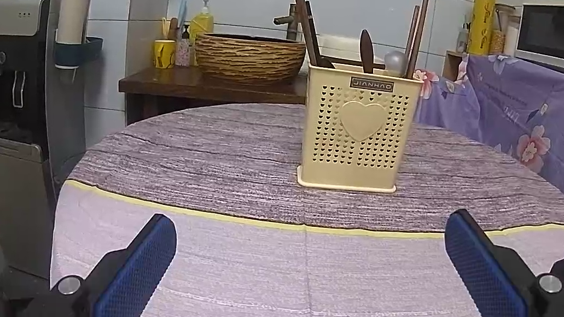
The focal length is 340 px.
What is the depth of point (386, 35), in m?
1.458
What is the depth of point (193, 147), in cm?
49.8
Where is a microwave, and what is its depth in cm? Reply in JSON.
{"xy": [563, 34], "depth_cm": 87.5}
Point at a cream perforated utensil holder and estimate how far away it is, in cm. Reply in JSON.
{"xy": [359, 118], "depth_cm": 40.6}
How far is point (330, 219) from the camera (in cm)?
36.1
